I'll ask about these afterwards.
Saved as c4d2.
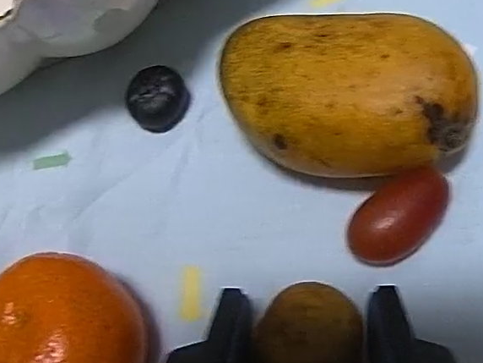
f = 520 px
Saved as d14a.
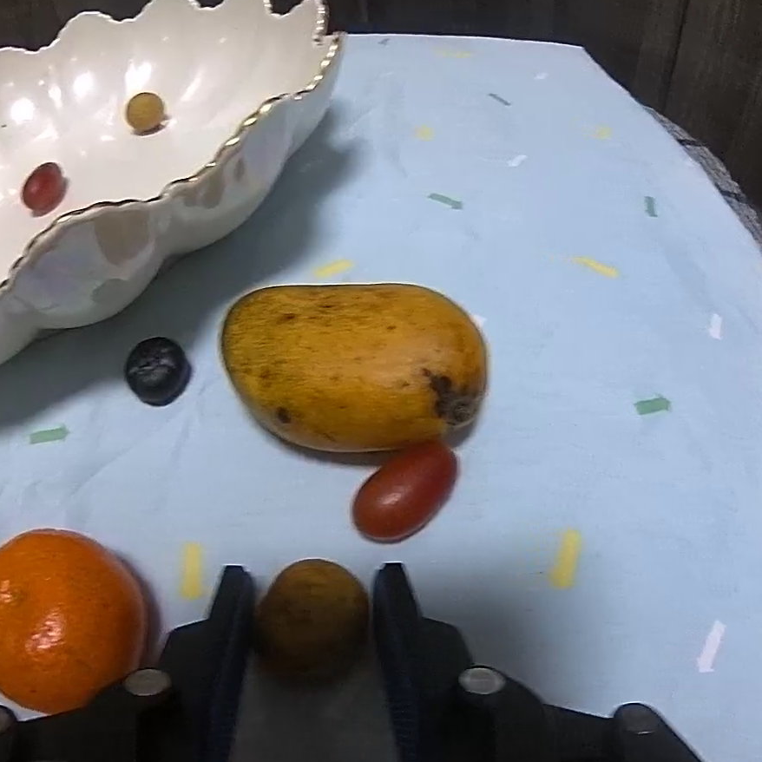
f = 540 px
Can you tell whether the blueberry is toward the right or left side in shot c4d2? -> left
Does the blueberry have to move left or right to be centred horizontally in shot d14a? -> right
